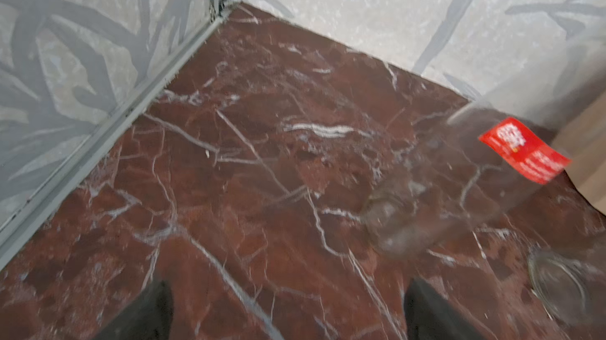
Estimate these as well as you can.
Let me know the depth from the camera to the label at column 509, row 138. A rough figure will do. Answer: 16cm
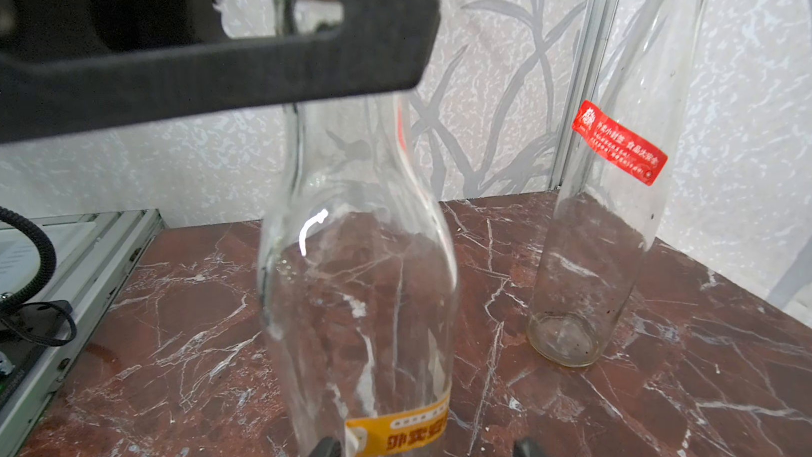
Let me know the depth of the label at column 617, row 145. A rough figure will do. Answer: 22cm
